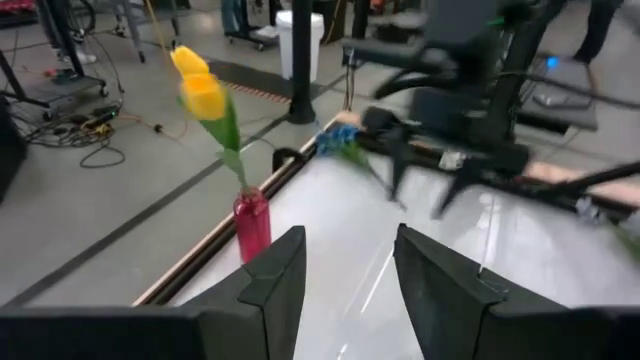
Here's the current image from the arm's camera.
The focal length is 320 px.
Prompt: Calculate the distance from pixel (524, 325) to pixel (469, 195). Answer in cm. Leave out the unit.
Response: 71.0

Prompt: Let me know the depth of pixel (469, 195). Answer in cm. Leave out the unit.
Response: 69.7

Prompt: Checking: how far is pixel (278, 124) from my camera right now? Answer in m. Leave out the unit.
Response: 2.672

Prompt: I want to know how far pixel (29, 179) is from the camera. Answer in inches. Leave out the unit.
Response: 78.8

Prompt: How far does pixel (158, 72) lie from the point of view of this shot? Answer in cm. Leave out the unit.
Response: 340.8

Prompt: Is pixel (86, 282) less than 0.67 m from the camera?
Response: no

